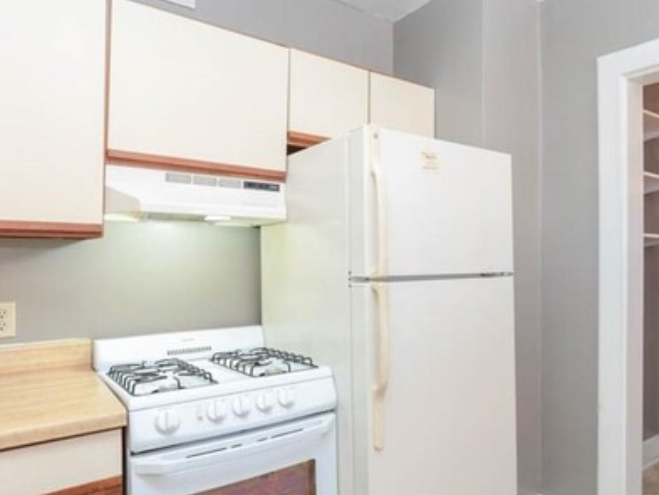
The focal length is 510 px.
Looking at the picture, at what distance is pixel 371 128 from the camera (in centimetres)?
173

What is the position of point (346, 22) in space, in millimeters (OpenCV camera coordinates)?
(104, -1194, 2780)

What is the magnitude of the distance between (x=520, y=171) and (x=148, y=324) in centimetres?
182

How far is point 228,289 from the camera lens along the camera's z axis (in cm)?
242

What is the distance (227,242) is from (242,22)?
1.02m

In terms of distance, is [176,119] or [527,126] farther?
[527,126]

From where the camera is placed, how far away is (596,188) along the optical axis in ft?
7.32

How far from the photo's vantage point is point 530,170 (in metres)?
2.48

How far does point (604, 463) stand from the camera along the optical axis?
2.13 metres

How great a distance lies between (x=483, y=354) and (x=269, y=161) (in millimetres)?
1152

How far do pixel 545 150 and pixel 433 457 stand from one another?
1615mm

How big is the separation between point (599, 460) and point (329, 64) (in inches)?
84.8

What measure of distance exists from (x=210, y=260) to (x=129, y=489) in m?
1.06

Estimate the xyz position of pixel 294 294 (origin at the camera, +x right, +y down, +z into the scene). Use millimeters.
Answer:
(-131, 193, 2124)

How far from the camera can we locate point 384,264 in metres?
1.70

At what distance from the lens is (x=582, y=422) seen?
2.26 meters

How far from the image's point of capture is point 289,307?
7.09ft

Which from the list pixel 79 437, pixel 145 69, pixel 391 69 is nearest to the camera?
pixel 79 437

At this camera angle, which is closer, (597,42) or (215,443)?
(215,443)

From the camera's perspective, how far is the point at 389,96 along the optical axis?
7.96ft

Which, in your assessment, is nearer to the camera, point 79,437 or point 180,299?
point 79,437

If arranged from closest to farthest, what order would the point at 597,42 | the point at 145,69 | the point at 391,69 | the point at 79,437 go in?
the point at 79,437
the point at 145,69
the point at 597,42
the point at 391,69

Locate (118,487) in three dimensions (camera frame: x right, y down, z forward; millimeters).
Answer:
(-569, 663, 1506)
